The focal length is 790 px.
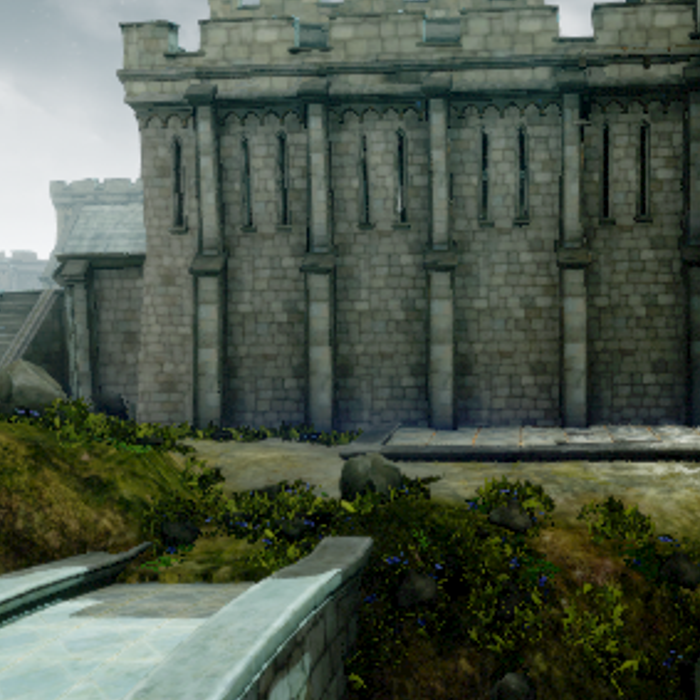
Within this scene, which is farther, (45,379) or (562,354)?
(562,354)

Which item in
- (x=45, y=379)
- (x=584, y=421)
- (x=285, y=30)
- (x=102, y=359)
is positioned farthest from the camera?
(x=102, y=359)

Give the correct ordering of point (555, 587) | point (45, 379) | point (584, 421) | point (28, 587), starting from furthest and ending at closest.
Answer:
point (584, 421) → point (45, 379) → point (555, 587) → point (28, 587)

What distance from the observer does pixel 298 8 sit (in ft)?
111

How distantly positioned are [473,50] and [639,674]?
51.6 feet

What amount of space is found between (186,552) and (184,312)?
11887 mm

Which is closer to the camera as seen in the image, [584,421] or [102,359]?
[584,421]

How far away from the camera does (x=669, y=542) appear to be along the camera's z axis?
1239 cm

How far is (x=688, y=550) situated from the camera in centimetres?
1220

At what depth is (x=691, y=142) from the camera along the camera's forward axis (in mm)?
19200

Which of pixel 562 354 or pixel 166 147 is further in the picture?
pixel 166 147

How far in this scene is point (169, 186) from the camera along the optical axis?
22.7 metres

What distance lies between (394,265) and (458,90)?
485 cm

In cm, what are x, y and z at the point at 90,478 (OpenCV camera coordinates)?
(-377, 195, 1267)

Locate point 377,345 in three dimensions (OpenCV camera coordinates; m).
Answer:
(0.85, -0.12, 21.47)

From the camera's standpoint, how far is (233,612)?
7.71 meters

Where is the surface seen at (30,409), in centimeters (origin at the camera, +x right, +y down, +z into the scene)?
(-501, 98, 1388)

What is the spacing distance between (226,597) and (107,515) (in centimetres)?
311

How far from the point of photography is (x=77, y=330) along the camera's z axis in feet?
105

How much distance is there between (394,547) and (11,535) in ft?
17.0

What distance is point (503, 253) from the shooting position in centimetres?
2072

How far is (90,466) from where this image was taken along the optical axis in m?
12.9

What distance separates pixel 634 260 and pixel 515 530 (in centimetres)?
1041
